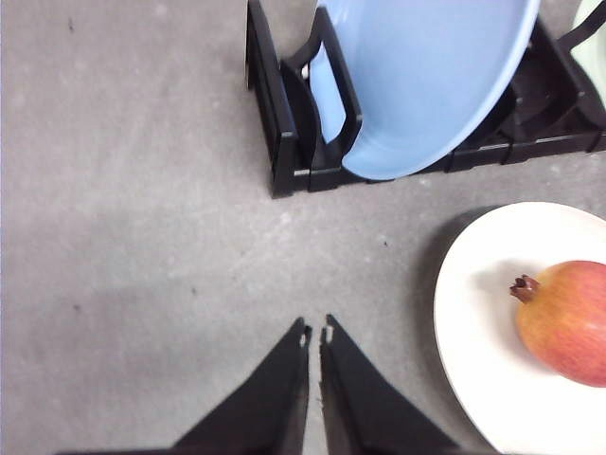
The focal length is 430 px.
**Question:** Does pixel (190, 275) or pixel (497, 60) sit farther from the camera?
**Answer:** Between pixel (497, 60) and pixel (190, 275), the one that lies farther from the camera is pixel (190, 275).

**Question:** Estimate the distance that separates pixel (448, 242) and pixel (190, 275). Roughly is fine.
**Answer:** A string stretched from pixel (448, 242) to pixel (190, 275) would measure 202 millimetres.

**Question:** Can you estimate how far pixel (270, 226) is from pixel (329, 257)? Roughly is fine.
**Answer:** The direct distance between pixel (329, 257) and pixel (270, 226) works out to 51 millimetres.

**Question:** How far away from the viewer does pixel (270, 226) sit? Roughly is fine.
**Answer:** In camera coordinates, pixel (270, 226) has a depth of 331 millimetres.

